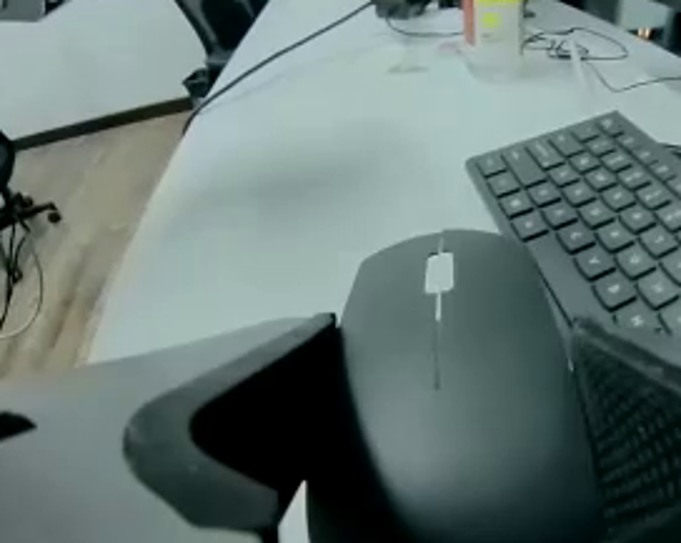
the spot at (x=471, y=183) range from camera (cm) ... 24.4
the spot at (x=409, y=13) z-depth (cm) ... 41.7
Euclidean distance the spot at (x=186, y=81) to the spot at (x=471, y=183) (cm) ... 200.6
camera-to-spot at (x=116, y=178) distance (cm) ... 184.9
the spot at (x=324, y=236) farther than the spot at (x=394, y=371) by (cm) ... 15.8
